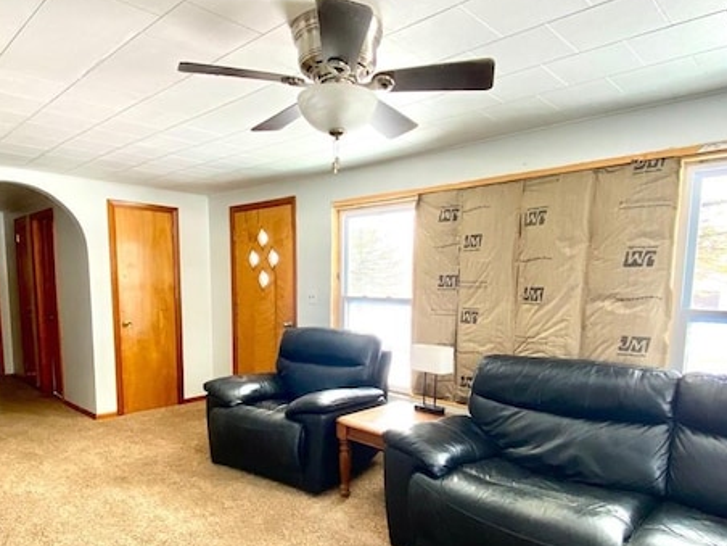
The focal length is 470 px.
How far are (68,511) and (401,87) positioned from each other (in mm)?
2955

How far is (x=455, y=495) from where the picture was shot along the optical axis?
6.94ft

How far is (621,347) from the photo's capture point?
278cm

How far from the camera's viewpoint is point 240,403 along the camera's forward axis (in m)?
3.37

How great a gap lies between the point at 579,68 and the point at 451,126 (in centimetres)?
91

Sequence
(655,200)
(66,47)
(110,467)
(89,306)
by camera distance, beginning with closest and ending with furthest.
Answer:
(66,47), (655,200), (110,467), (89,306)

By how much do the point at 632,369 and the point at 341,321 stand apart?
247 centimetres

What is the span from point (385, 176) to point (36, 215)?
13.9 ft

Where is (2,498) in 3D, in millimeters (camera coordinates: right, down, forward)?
(-2273, 1419, 2800)

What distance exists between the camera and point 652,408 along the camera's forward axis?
228cm

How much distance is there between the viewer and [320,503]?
2831mm

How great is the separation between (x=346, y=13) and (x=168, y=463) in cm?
326

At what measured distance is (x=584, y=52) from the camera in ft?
6.99

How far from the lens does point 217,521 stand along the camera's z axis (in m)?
2.58

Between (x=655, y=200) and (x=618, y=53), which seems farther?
(x=655, y=200)

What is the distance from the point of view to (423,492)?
2.22 m

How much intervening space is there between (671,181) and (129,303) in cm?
461

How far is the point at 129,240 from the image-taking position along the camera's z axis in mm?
4754

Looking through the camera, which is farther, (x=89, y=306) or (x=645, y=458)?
(x=89, y=306)

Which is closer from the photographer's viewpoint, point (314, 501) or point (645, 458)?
point (645, 458)

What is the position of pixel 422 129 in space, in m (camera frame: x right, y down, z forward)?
(0.37, -0.90, 3.13)

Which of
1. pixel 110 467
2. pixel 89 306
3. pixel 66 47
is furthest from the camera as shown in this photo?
pixel 89 306

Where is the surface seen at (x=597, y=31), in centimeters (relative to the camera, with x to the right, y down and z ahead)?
(90, -92, 196)
